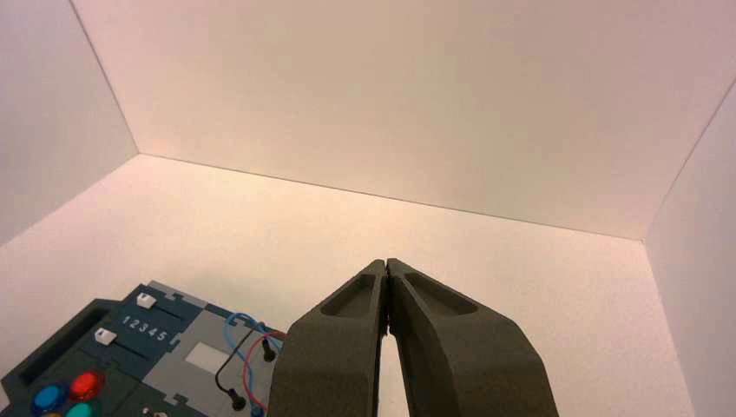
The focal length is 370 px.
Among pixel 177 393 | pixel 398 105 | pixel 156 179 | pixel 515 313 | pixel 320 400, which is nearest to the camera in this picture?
pixel 320 400

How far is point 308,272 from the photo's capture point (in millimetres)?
610

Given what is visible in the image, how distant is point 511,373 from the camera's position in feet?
0.23

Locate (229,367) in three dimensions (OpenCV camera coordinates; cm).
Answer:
(-14.6, 17.3, 40.4)

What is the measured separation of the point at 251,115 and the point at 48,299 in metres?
0.46

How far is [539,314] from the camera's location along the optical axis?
20.97 inches

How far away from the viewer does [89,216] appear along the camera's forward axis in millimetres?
740

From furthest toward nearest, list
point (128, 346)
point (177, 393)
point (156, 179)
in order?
point (156, 179) > point (128, 346) > point (177, 393)

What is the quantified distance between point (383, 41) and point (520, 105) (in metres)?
0.23

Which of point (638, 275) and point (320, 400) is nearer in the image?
point (320, 400)

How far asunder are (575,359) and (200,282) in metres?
0.56

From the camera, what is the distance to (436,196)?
0.71 m

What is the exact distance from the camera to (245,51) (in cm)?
64.9

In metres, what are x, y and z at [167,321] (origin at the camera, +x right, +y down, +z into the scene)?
(-0.240, 0.136, 0.451)

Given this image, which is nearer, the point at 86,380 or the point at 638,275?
the point at 86,380

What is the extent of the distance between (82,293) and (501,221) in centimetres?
72.5

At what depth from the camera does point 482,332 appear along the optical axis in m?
0.08

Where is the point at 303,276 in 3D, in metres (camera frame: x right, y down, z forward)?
(-0.096, 0.108, 0.604)

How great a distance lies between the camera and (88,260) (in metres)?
0.65

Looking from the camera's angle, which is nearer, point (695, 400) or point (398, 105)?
point (695, 400)

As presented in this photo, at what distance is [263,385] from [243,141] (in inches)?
21.12

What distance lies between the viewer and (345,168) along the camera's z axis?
2.416 feet

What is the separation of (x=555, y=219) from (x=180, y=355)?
61.8cm
